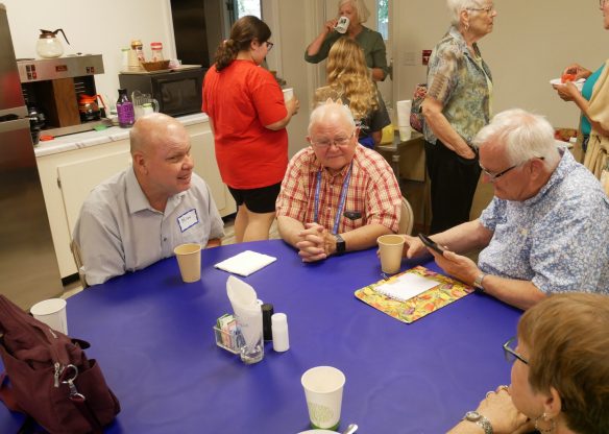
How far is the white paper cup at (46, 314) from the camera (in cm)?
158.8
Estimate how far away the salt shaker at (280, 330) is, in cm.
147.9
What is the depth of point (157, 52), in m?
4.277
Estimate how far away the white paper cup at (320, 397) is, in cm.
119.0
